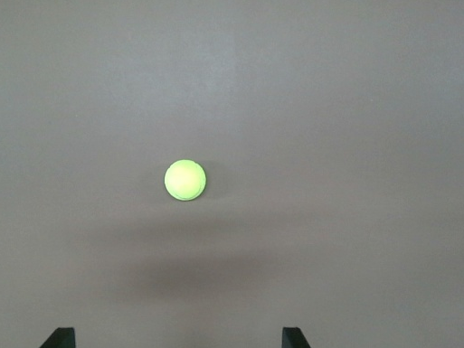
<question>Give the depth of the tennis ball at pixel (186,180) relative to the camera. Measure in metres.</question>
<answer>about 0.543m</answer>
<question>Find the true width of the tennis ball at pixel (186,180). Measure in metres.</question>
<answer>about 0.068m</answer>
